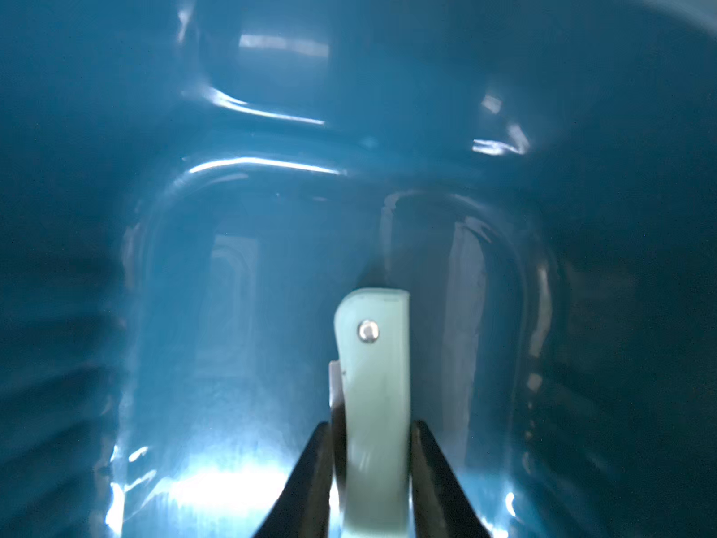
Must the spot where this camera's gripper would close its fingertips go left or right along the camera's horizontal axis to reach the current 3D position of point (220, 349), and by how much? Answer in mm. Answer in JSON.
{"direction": "left", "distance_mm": 49}

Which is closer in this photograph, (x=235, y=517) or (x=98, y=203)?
(x=98, y=203)

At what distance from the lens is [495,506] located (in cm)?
10.3

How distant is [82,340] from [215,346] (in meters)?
0.034

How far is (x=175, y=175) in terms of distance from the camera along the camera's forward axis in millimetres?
92

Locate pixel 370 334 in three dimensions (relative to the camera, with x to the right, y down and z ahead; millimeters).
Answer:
(4, 19, 93)

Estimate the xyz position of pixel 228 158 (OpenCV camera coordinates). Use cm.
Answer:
(-3.9, -3.1, 9.3)

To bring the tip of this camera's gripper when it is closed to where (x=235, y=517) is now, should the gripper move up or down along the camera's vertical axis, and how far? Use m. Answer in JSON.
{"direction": "down", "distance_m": 0.026}

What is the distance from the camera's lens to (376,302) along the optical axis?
0.093 m

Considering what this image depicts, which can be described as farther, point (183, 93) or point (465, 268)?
point (465, 268)

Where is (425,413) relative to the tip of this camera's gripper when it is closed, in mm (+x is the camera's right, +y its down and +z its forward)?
(19, -5, 7)

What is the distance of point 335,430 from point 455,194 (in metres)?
0.079

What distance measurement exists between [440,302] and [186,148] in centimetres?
8.8

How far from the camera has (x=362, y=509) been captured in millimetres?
90

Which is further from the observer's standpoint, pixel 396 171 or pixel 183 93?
pixel 396 171

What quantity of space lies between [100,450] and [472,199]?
13.9 cm

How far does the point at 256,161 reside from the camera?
0.311 feet

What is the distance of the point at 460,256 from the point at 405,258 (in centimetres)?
1.8

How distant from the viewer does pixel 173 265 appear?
9.8 centimetres

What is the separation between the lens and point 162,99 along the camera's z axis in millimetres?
70

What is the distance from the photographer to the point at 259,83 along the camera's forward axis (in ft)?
0.228

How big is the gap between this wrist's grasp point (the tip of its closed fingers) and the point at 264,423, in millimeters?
35

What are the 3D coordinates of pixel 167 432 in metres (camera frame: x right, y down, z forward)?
(-0.062, 0.049, 0.100)

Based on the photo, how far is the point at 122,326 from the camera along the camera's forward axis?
0.316 ft
